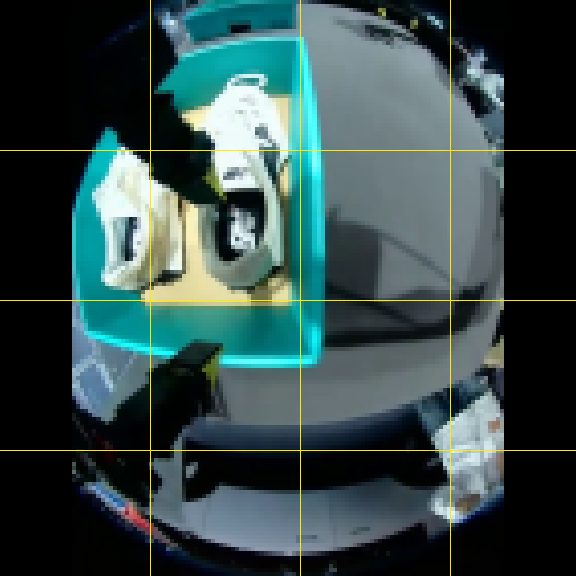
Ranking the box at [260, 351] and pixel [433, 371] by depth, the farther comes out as pixel [433, 371].
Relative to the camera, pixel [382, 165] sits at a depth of 24.0 centimeters.
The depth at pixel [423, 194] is 24.7 centimeters.
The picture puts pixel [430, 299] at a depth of 28.2 centimeters.
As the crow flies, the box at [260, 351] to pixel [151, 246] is 17.1 centimeters.
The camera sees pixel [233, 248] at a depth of 20.8 centimeters.
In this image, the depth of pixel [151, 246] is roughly 17.8 centimeters.
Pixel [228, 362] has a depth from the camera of 14.2 centimeters.
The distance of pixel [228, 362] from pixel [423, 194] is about 37.5 centimeters.
